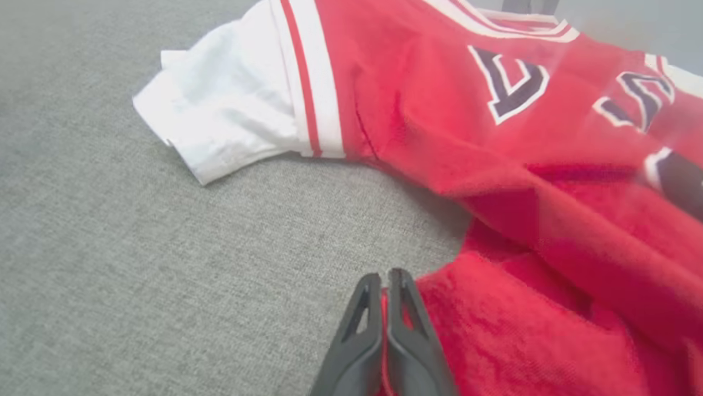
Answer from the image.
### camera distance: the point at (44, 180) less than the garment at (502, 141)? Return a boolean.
false

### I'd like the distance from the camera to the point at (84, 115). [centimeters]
around 20cm

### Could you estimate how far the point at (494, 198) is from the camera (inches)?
around 5in

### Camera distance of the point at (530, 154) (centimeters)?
around 12cm

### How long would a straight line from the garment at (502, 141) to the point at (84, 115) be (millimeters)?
around 201mm

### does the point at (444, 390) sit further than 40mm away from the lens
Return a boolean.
true

